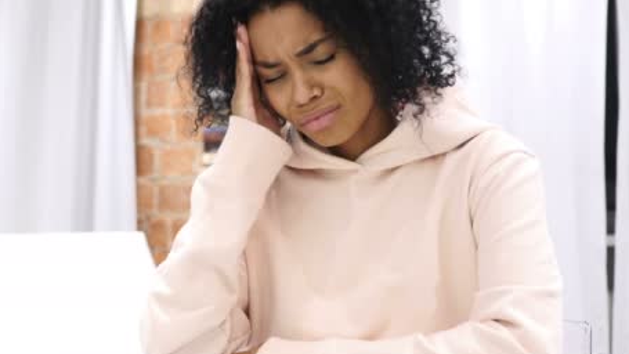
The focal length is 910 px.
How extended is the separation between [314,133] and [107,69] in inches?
85.8

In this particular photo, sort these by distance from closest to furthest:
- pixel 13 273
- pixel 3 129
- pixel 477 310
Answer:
pixel 477 310, pixel 13 273, pixel 3 129

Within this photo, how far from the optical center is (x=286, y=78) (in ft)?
4.78

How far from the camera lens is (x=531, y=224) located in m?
1.29

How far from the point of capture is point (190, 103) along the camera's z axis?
3318 millimetres

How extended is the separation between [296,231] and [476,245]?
0.97 feet

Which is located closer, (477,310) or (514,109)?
(477,310)

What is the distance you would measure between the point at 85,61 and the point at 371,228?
7.80 ft

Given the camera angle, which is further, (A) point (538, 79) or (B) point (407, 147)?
(A) point (538, 79)

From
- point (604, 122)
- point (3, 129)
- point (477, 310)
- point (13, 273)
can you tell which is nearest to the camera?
point (477, 310)

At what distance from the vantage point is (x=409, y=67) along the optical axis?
145 cm

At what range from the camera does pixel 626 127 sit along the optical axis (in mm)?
2831

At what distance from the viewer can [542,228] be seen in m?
1.30

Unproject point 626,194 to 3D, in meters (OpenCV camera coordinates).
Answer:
(0.96, 0.05, 2.83)

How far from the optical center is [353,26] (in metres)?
1.44

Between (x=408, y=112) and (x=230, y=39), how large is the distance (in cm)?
33

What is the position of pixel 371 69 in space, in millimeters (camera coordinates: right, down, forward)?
(90, -170, 1459)

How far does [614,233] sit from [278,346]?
1.98 m

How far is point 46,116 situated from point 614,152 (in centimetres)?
209

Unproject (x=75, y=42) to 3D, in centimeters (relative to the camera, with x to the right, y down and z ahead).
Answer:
(-93, -52, 352)

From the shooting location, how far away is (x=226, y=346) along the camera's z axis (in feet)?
4.49

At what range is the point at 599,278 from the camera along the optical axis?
285 centimetres

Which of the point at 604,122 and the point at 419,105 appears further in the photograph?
the point at 604,122
